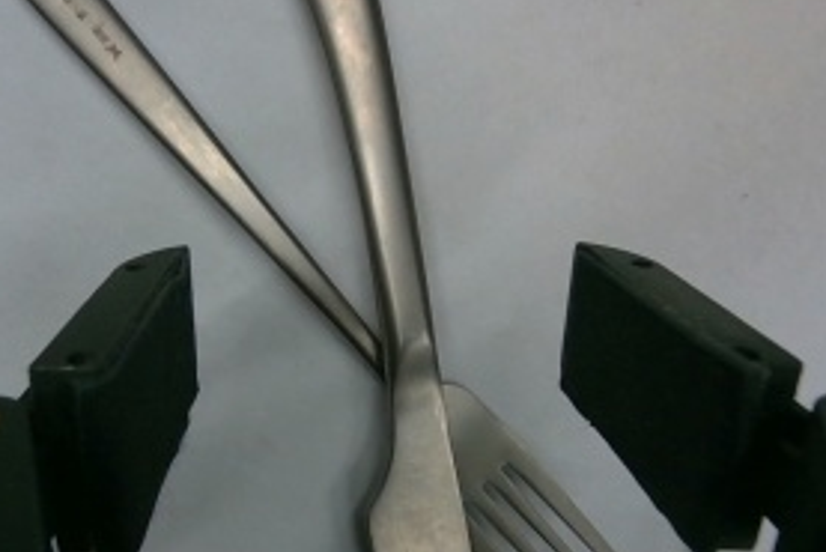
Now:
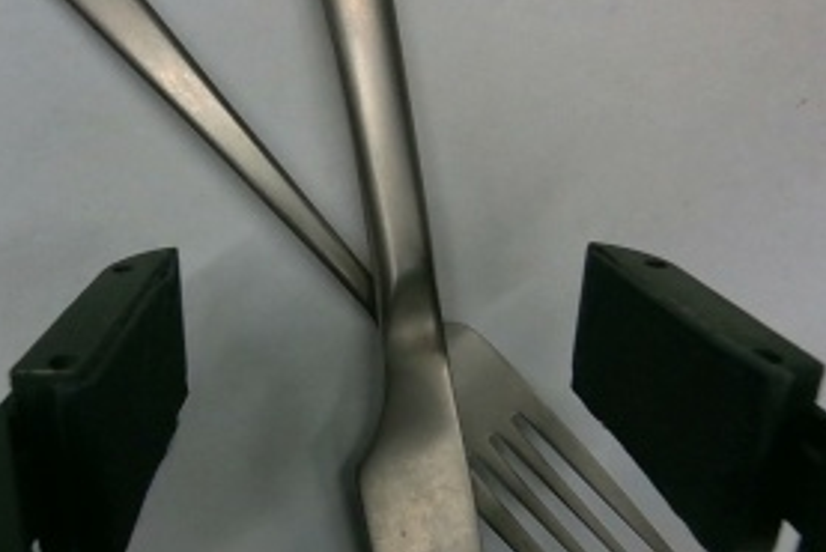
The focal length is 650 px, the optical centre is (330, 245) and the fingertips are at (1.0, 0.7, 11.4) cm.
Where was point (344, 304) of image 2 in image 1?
[353, 363]
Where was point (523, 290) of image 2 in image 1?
[509, 355]
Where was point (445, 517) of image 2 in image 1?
out of view
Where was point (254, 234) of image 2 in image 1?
[261, 284]
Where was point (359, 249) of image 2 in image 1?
[368, 317]
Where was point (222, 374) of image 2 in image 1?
[242, 420]
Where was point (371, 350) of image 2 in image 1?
[378, 404]
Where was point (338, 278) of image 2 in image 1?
[348, 340]
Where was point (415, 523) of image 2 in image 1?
out of view
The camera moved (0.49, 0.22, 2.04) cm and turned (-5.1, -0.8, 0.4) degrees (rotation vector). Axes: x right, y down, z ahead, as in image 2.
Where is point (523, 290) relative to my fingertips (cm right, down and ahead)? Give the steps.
In image 1: (509, 355)
Lens distortion: small
Corrected for the turn = (509, 355) rotated by (5.1, 0.8, -0.4) degrees = (517, 295)
Shift in x = 517 - 523 = -6 px, too small to triangulate
Depth by eye ≈ 12.6 cm
Right of the camera = (x - centre x) × depth / focal length = (523 - 330) × 12.6 / 650 = 3.7 cm
Down from the camera = (y - centre y) × depth / focal length = (290 - 245) × 12.6 / 650 = 0.9 cm
From the fingertips = (right, down, depth) - fingertips = (3.7, 0.9, 12.6) - (1.0, 0.7, 11.4) = (2.7, 0.2, 1.2) cm
Between the fingers? maybe
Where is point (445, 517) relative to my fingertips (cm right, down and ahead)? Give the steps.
In image 1: out of view, so can't triangulate
Depth by eye ≈ 12.0 cm
Right of the camera = (x - centre x) × depth / focal length = (445 - 330) × 12.0 / 650 = 2.1 cm
Down from the camera = (y - centre y) × depth / focal length = (517 - 245) × 12.0 / 650 = 5.0 cm
From the fingertips = (right, down, depth) - fingertips = (2.1, 5.0, 12.0) - (1.0, 0.7, 11.4) = (1.1, 4.3, 0.6) cm
Between the fingers? no
